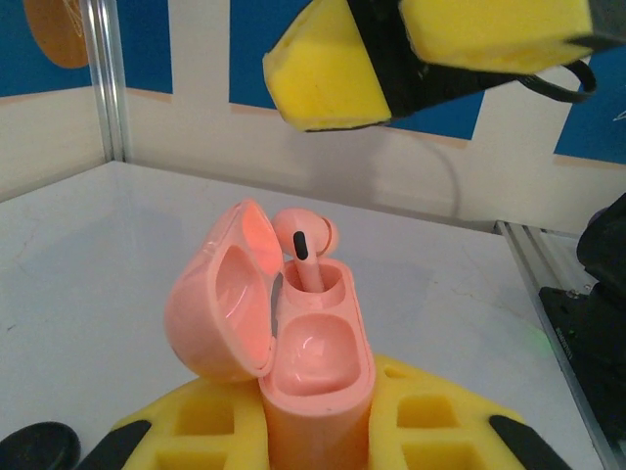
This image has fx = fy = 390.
1. How far does the camera sit from the seated earbud at (305, 244)? [centimeters] Roughly is fine.
Somewhere near 11 centimeters.
2. Would the point at (456, 301) be more than 60 centimeters from the camera in this shot? (Y/N)
N
3. What's the z-distance of the point at (334, 14) from the camera? [centimeters] Roughly is fine.
14 centimeters.
